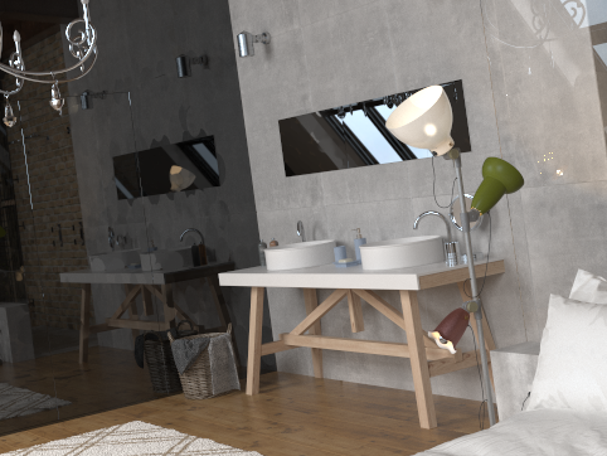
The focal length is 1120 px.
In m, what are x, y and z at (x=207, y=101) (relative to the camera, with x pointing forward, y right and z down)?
(7.54, -0.65, -0.86)

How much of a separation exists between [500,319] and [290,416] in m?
1.31

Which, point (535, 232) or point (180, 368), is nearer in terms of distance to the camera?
point (535, 232)

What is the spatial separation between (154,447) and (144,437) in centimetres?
26

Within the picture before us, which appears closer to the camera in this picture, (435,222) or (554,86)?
(554,86)

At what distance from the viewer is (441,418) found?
5711 millimetres

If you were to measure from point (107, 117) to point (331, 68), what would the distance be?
1517 millimetres

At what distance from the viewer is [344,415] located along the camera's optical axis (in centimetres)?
609

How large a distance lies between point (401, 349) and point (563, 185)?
190 centimetres

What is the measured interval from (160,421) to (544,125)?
3.16 metres

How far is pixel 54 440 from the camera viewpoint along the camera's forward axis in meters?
6.42

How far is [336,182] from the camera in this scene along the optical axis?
22.5 ft

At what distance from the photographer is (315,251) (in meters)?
6.63

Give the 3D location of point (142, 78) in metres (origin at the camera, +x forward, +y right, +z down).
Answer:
(7.28, -1.06, -0.98)

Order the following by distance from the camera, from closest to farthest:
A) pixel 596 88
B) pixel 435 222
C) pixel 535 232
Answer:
1. pixel 596 88
2. pixel 535 232
3. pixel 435 222

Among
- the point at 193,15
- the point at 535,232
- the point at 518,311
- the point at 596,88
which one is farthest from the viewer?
the point at 193,15

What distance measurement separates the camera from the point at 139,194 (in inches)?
285

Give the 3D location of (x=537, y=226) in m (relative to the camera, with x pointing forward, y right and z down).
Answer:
(4.57, 0.95, -0.01)

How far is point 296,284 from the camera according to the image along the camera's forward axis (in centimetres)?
631

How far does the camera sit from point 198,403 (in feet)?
22.8

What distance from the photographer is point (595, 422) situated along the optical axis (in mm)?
3462

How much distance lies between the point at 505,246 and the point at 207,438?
71.9 inches

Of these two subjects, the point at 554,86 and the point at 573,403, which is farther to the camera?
the point at 554,86
